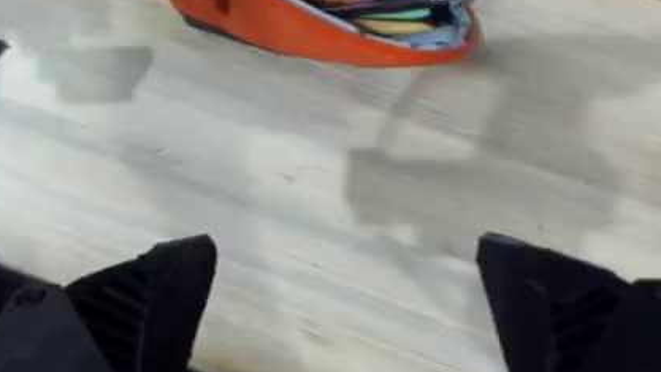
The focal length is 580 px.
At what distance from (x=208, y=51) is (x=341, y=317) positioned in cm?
24.5

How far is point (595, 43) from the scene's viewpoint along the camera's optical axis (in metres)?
0.415

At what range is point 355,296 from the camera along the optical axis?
48.4 centimetres

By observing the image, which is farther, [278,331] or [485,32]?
[278,331]

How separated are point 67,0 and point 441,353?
1.390ft

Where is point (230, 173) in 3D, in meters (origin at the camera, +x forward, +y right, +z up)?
(0.483, -0.083, 0.010)

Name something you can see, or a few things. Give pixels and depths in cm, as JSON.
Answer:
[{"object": "bag", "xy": [287, 11], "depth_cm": 36.0}]

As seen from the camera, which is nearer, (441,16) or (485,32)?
(441,16)

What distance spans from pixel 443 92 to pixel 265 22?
14.3 centimetres

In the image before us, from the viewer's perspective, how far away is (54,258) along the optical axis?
527 millimetres

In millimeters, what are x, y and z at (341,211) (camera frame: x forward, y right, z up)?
(472, 9, -21)

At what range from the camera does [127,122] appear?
0.491 m

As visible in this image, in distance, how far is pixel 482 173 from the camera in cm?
44.7

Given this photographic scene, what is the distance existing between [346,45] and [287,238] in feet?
0.608

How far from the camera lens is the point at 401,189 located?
46.0 centimetres

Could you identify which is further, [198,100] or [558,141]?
[198,100]

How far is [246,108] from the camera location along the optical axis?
0.470 m

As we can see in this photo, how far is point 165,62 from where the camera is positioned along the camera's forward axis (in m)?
0.475
